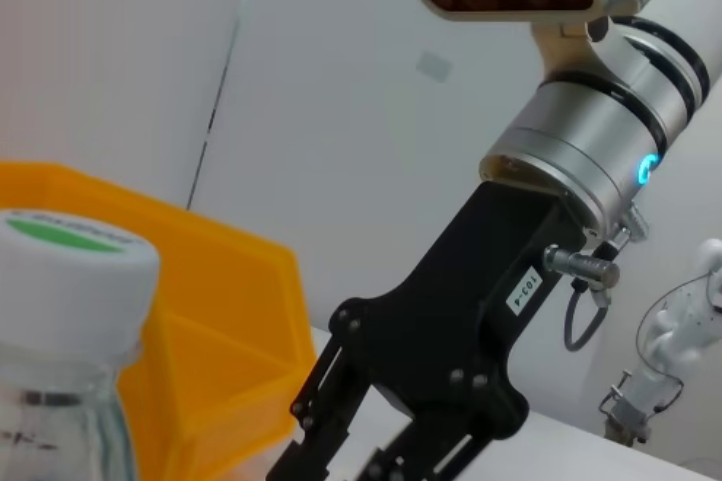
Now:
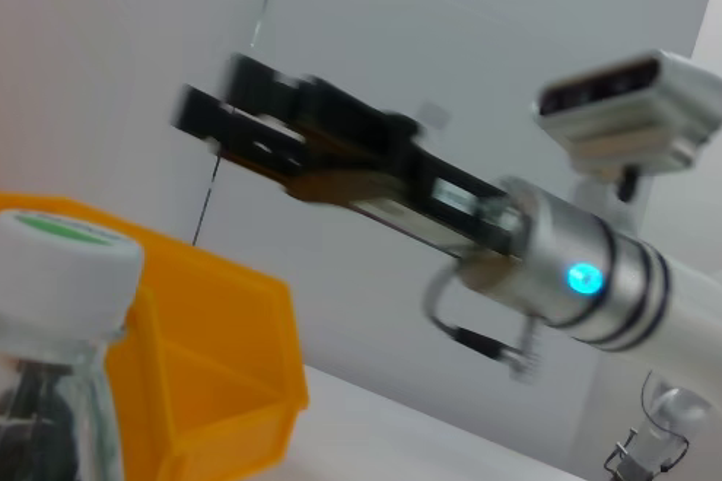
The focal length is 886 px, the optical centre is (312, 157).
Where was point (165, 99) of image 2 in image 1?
[156, 57]
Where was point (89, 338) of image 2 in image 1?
[98, 363]
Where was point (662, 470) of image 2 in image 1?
[656, 411]
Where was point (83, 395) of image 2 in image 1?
[93, 425]
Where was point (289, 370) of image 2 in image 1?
[298, 341]
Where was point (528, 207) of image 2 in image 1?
moved
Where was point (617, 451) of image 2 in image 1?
[612, 393]
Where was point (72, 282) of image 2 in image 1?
[77, 299]
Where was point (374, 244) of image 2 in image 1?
[375, 201]
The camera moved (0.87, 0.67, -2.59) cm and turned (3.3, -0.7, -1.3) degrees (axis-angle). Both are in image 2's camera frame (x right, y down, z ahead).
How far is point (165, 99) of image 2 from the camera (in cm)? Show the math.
Match in image 1: (156, 57)
Lens distortion: small
Corrected for the turn = (156, 57) rotated by (-3.3, 0.7, 1.3) degrees = (170, 105)
Disparity in y = 105 - 99 = 6 px, too small to triangulate
Depth ≈ 74.4 cm
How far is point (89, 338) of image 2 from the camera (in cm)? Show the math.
Match in image 1: (98, 363)
Lens distortion: small
Corrected for the turn = (98, 363) rotated by (-3.3, 0.7, 1.3) degrees = (101, 412)
Disparity in y = 412 - 338 = 74 px
Pixels from centre = 412 - 157 = 255 px
Depth = (focal length · move down - pixels from centre · move ahead) / disparity = (886 · 0.67 - 255 · (-2.59)) / 74 = (593.62 - (-660.45)) / 74 = 1254.07 / 74 = 16.9 cm
